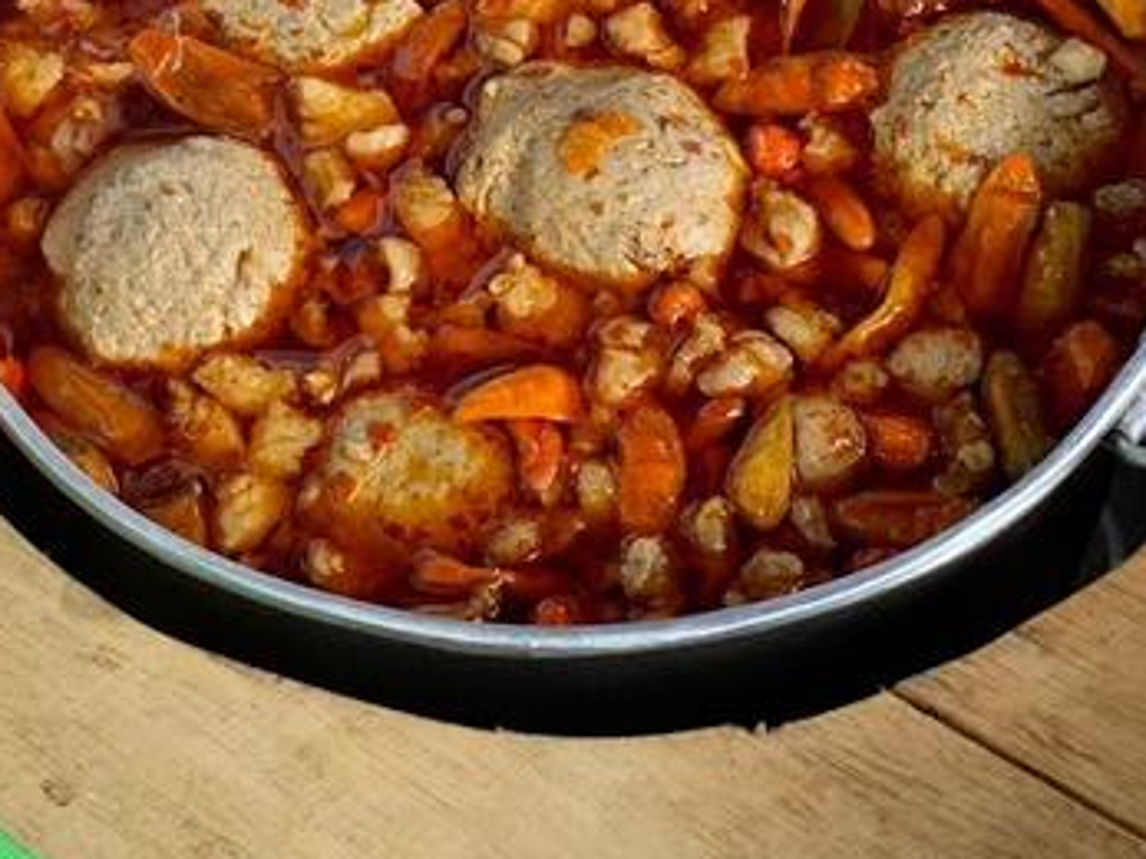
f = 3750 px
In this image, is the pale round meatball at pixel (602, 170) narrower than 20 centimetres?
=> yes
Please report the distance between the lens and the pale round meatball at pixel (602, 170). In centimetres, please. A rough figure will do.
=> The camera is separated from the pale round meatball at pixel (602, 170) by 101 centimetres.
